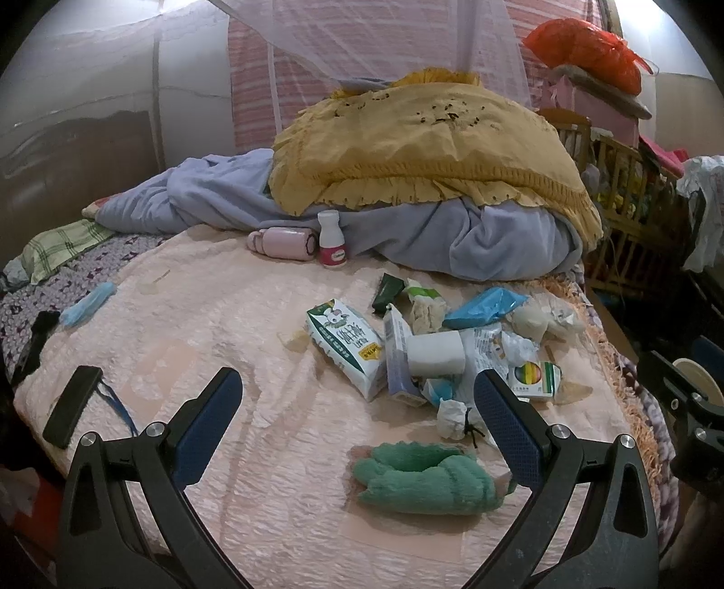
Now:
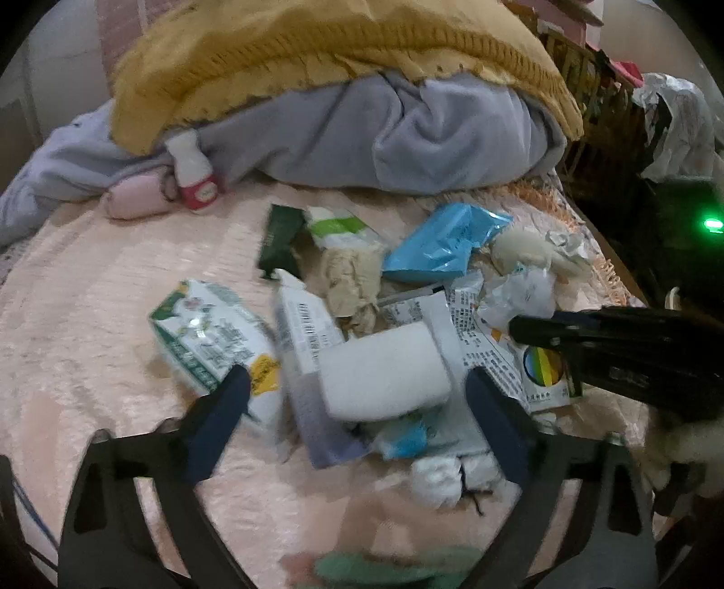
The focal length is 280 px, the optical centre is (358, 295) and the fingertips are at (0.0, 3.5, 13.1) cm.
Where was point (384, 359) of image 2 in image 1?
[437, 346]
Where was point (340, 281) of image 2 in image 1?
[421, 316]
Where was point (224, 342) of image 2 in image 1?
[352, 332]
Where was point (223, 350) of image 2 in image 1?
[351, 336]
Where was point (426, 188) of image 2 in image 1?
[478, 277]
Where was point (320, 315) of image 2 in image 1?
[407, 331]
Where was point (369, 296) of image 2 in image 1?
[434, 328]
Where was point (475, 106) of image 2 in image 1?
[512, 225]
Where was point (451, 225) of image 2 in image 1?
[488, 298]
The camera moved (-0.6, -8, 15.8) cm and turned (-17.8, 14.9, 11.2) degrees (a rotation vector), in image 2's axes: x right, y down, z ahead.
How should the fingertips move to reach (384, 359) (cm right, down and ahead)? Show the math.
Same point in image 1: (437, 346)
Lens distortion: small
Without the rotation = (437, 346) rotated by (17.8, -14.9, -11.2) degrees = (362, 249)
Disparity in y = 249 - 359 = -110 px
Pixels from centre = 249 - 295 = -46 px
Depth = (focal length * move down - pixels from centre * move ahead) / disparity = (280 * (-8) - (-46) * 15.8) / (-110) = (-2240 - (-726.8)) / (-110) = -1513.2 / (-110) = 13.8 cm
Right of the camera = (x - centre x) * depth / focal length = (384 - 358) * 13.8 / 280 = 1.3 cm
Down from the camera = (y - centre y) * depth / focal length = (359 - 295) * 13.8 / 280 = 3.2 cm
Offset = (right, down, depth) - fingertips = (1.3, 3.2, 13.8) - (0.0, 3.5, 13.1) = (1.3, -0.3, 0.7) cm
Is that point where the fingertips would close? maybe
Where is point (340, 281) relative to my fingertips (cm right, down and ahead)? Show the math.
Same point in image 1: (421, 316)
Lens distortion: small
Without the rotation = (421, 316) rotated by (17.8, -14.9, -11.2) degrees = (342, 223)
Disparity in y = 223 - 281 = -58 px
Pixels from centre = 223 - 295 = -72 px
Depth = (focal length * move down - pixels from centre * move ahead) / disparity = (280 * (-8) - (-72) * 15.8) / (-58) = (-2240 - (-1137.6)) / (-58) = -1102.4 / (-58) = 19.0 cm
Right of the camera = (x - centre x) * depth / focal length = (340 - 358) * 19.0 / 280 = -1.2 cm
Down from the camera = (y - centre y) * depth / focal length = (281 - 295) * 19.0 / 280 = -0.9 cm
Offset = (right, down, depth) - fingertips = (-1.2, -0.9, 19.0) - (0.0, 3.5, 13.1) = (-1.2, -4.4, 5.9) cm
Is that point where the fingertips would close? no
